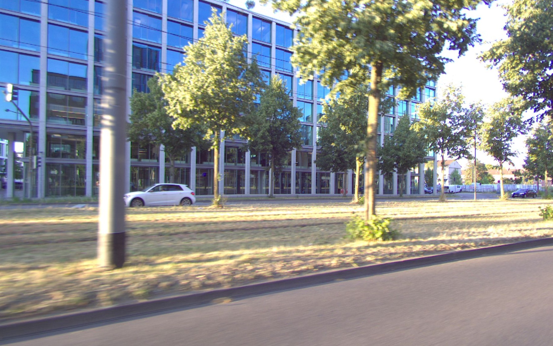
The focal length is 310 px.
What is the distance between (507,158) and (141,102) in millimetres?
35803

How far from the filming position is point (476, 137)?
3281 cm

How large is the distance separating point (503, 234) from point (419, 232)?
2202 millimetres

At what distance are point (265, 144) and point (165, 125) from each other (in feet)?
30.3

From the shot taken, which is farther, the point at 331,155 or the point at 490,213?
the point at 331,155

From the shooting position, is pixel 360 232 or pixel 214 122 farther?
pixel 214 122

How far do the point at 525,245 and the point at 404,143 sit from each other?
34.2 metres

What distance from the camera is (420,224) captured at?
29.4ft

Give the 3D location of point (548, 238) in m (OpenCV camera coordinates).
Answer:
(7.54, 1.75, 8.31)

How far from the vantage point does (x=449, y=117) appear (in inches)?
1025

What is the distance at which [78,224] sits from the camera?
28.6ft

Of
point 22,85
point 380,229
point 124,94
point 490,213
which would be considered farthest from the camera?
point 22,85

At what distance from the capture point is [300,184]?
51.2 m

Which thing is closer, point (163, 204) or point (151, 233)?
point (151, 233)

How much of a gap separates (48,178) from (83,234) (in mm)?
34821

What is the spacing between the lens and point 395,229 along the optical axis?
7.09m

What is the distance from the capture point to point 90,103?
33918 millimetres

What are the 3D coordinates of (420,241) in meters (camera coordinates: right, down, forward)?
(3.02, 1.39, 6.34)

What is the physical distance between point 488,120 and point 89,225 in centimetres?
3494

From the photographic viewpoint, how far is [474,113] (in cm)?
2515

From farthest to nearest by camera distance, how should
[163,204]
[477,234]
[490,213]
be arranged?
[163,204] → [490,213] → [477,234]

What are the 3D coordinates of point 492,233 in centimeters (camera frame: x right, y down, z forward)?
(539, 146, 754)

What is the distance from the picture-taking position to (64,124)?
32950mm
